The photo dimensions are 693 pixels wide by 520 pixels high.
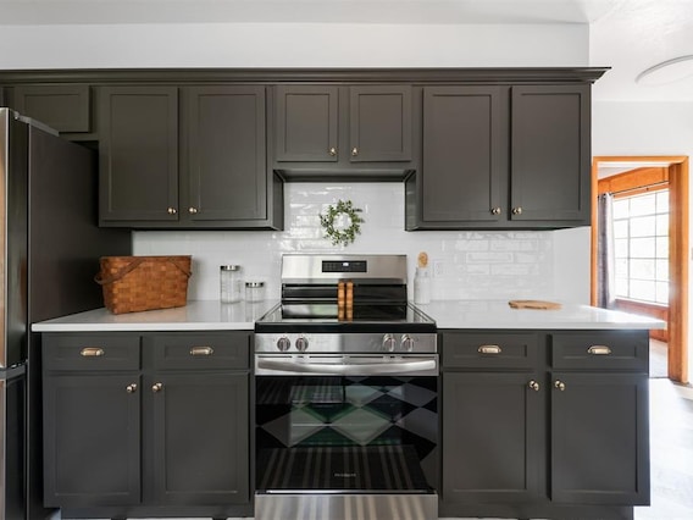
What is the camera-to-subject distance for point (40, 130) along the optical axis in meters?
1.70

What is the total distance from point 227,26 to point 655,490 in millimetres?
3759

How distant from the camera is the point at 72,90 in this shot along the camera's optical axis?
2.05 metres

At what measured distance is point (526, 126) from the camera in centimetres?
211

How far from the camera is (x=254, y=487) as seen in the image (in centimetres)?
171

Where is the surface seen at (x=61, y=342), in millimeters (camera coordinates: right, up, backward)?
(-1312, -379, -1672)

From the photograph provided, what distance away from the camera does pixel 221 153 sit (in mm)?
2080

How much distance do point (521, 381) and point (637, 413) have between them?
0.55 metres

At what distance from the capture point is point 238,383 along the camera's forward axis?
5.58ft

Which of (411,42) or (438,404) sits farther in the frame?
(411,42)

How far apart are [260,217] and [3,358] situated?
130 centimetres

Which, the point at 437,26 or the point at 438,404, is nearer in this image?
the point at 438,404

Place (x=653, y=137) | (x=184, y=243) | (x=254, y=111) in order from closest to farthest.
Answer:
(x=254, y=111), (x=184, y=243), (x=653, y=137)

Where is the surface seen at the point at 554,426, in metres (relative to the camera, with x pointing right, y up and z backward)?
(0.97, -0.78, -1.73)

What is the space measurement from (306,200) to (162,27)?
4.85 feet

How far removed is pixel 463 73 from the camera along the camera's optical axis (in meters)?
2.08

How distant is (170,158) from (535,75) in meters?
2.12

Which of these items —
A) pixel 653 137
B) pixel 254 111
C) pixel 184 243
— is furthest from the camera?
pixel 653 137

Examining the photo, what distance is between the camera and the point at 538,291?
248cm

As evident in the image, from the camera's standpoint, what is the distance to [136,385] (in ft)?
5.52

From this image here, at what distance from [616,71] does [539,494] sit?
3.23 meters

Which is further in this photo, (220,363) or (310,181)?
(310,181)

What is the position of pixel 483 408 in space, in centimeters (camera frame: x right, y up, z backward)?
(64, -69, -173)
